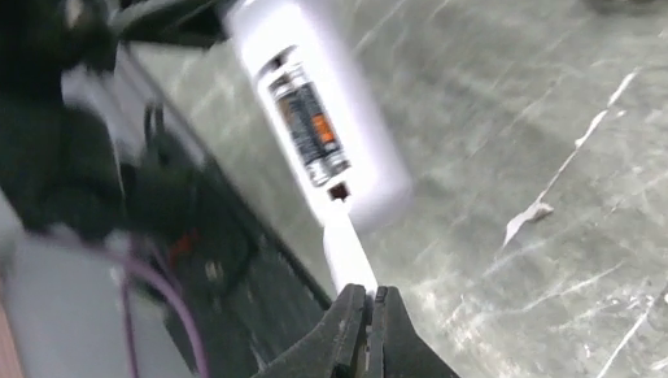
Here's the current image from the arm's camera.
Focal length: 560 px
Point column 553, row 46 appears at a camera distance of 31.1 centimeters.
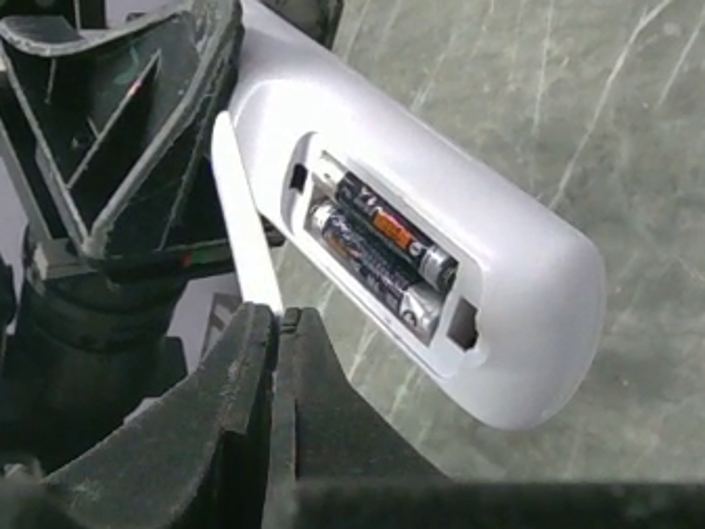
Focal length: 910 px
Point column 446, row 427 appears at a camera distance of 45.0 centimeters.
